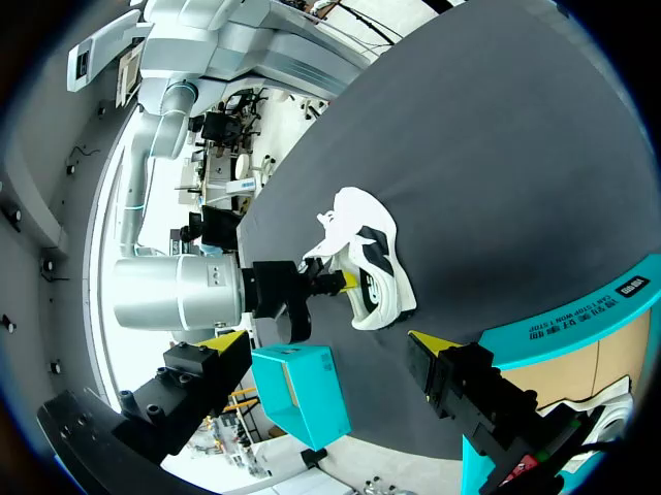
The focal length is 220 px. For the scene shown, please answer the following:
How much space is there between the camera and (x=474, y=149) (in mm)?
271

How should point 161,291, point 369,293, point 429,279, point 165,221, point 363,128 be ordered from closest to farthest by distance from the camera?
point 161,291 < point 429,279 < point 369,293 < point 363,128 < point 165,221

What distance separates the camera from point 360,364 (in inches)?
18.87

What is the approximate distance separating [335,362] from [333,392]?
0.091 metres

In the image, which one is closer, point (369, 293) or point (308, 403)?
point (369, 293)

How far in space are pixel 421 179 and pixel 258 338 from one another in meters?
1.007

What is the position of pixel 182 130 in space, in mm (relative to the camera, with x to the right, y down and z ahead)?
(-390, -327, 417)

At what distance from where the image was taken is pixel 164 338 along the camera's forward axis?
2.158 meters

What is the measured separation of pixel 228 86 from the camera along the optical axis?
1.778ft

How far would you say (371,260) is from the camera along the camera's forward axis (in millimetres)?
357

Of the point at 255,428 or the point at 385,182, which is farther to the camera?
the point at 255,428

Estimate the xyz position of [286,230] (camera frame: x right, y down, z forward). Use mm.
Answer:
(-142, -76, 731)

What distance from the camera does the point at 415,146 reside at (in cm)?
35.8

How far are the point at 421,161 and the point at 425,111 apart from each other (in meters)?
0.110

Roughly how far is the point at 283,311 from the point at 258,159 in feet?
10.545

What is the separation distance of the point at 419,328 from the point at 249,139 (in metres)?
3.937

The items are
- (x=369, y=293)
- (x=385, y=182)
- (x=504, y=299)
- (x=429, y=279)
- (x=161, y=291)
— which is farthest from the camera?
(x=385, y=182)

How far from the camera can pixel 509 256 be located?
0.242 m

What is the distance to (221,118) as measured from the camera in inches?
100.03

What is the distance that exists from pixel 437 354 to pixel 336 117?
61.9 cm

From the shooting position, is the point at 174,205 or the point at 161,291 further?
the point at 174,205

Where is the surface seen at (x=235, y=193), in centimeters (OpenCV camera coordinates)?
(-134.4, -86.4, 289.0)

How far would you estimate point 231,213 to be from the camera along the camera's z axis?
2.432m
